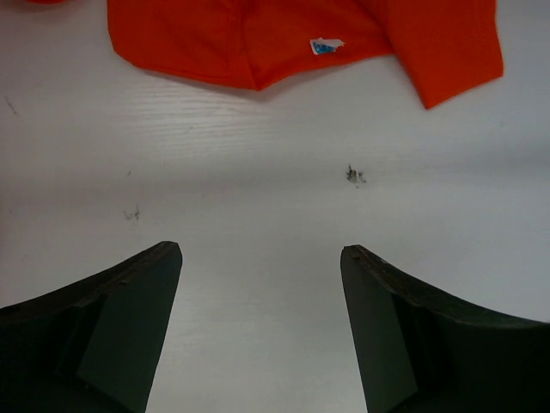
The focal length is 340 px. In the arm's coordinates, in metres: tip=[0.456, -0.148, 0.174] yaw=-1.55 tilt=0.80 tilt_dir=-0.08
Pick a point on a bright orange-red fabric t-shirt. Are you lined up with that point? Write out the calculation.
Bright orange-red fabric t-shirt: pixel (237, 43)
Spot straight below the gripper: (248, 216)
Gap right in the image: about -0.009 m
Gap up in the image: about 0.129 m
Image right, in the arm's axes = (cos(yaw), sin(yaw)) = (cos(-1.55), sin(-1.55)) = (0.021, -1.000)
Image up, in the arm's axes = (-sin(yaw), cos(yaw)) = (1.000, 0.021)
Move = gap right * image right + gap up * image up = -0.009 * (0.021, -1.000) + 0.129 * (1.000, 0.021) = (0.129, 0.012) m
Goal = tip + move = (0.456, -0.148) + (0.129, 0.012) = (0.585, -0.136) m
Distance to move = sqrt(0.129^2 + 0.012^2) = 0.130 m
Lined up (within 0.02 m)? 0.130 >= 0.02, so no
